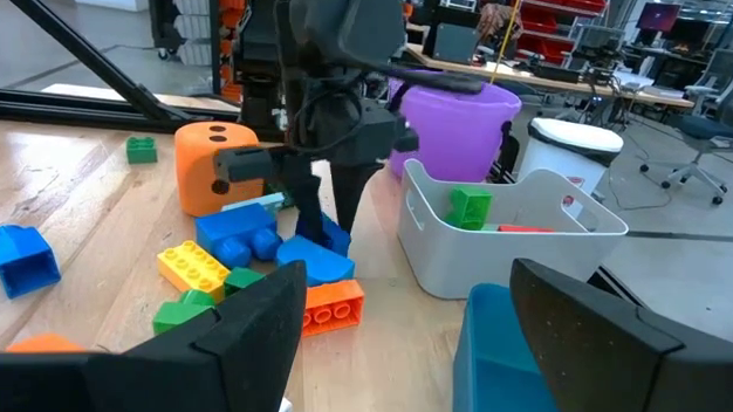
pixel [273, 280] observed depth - 8.9 centimetres.
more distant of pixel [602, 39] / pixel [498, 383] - Pixel [602, 39].
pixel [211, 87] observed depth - 252.2 centimetres.
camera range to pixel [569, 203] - 41.8 centimetres.
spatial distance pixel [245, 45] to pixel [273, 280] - 48.8 centimetres.
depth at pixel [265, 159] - 28.7 centimetres.
